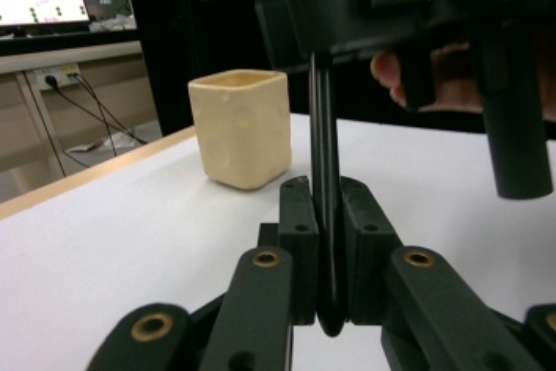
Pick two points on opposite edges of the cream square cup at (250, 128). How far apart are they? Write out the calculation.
Real size ≈ 9.5 cm
Opposite edges: (197, 133), (289, 125)
Apparent size = √((289 − 197)² + (133 − 125)²) = 92 px
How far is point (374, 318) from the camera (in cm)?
8.2
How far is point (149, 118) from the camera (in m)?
1.68
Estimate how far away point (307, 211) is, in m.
0.09
